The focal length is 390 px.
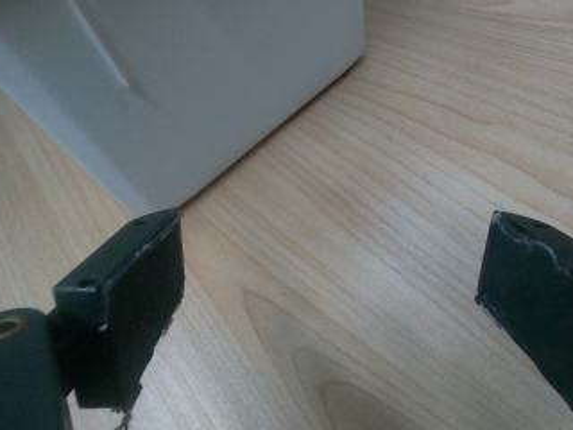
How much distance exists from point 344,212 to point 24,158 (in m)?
0.211

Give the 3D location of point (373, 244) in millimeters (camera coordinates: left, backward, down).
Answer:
(-34, -152, 12)

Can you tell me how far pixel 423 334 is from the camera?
5.05 inches

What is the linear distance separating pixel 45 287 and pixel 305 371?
0.129 m

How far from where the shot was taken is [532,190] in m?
0.149

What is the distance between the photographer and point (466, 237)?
5.68 inches

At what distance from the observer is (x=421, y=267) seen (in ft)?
0.465

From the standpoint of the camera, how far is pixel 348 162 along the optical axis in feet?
0.591

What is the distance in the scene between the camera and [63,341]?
6.6cm

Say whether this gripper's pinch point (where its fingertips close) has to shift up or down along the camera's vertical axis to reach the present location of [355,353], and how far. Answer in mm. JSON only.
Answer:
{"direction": "down", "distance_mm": 40}

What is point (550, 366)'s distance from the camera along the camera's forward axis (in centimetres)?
7.5

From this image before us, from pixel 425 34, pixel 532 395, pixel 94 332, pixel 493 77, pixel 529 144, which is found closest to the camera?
pixel 94 332

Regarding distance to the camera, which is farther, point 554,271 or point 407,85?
point 407,85

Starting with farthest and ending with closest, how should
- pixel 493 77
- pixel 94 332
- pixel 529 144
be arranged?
1. pixel 493 77
2. pixel 529 144
3. pixel 94 332

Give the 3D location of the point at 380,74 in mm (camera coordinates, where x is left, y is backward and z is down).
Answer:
(-52, -212, -77)

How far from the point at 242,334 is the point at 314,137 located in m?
0.102

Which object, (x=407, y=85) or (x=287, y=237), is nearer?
(x=287, y=237)

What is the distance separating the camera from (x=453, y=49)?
0.210m

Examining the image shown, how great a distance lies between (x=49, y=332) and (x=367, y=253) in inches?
4.43

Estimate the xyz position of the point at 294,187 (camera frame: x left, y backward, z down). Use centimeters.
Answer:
(-0.4, -17.9, -1.3)

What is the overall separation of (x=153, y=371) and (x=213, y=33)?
0.129 meters

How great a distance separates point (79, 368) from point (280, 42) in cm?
15.0

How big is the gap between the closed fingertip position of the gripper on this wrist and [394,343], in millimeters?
47

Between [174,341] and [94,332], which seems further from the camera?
[174,341]

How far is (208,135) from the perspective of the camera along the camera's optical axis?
171 mm

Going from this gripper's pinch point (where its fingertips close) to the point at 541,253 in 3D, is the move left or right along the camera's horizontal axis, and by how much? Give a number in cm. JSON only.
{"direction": "right", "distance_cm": 3.9}

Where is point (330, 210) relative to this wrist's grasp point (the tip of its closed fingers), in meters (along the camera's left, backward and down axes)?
(-0.008, -0.055, -0.008)
